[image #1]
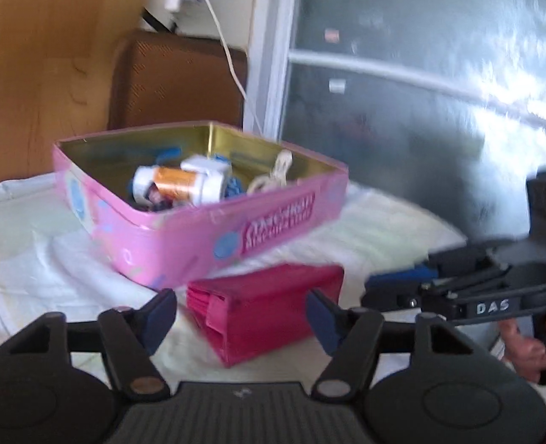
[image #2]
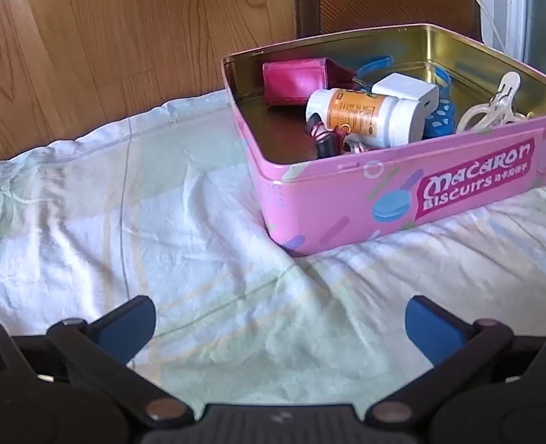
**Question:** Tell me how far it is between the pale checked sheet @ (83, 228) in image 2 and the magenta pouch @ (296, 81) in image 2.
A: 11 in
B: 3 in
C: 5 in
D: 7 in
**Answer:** A

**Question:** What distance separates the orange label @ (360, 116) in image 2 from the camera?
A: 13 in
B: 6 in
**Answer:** A

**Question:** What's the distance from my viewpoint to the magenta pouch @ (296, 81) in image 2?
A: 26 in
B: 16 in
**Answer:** B

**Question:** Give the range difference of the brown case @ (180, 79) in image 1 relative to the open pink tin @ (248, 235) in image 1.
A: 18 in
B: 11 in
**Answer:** B

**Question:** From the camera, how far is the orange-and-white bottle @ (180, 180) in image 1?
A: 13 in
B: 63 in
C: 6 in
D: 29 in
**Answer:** A

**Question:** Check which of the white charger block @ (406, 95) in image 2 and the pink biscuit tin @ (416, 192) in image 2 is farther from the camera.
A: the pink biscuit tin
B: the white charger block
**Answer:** B

